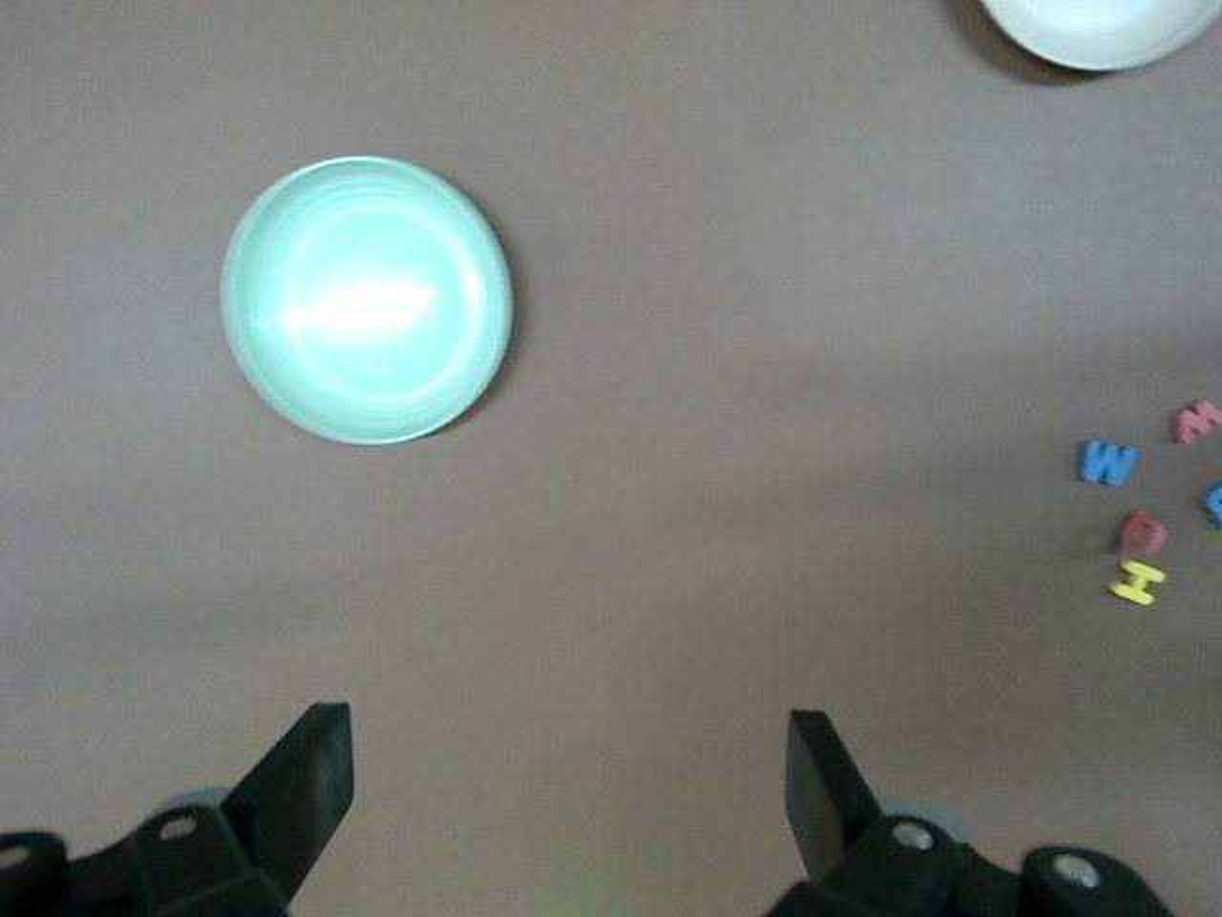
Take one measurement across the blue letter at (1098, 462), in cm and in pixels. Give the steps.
True size ≈ 4.1 cm
Opposite edges: (1080, 460), (1131, 467)
Apparent size = √((1131 - 1080)² + (467 - 460)²) = 51 px
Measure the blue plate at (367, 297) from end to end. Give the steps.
True size ≈ 20.4 cm
Opposite edges: (222, 300), (510, 300)
Apparent size = 510 - 222 = 288 px
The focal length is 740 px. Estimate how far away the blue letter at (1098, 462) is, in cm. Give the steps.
Depth = focal length × true size / apparent size = 740 × 4.1 / 51 = 59.5 cm
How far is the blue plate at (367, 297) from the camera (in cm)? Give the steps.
Depth = focal length × true size / apparent size = 740 × 20.4 / 288 = 52.4 cm
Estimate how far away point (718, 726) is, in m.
0.616
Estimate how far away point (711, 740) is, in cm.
61.9
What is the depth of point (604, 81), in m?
0.523
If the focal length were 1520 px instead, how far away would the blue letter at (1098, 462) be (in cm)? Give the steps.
Depth = focal length × true size / apparent size = 1520 × 4.1 / 51 = 122.2 cm
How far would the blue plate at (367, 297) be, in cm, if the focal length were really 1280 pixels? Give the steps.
Depth = focal length × true size / apparent size = 1280 × 20.4 / 288 = 90.7 cm
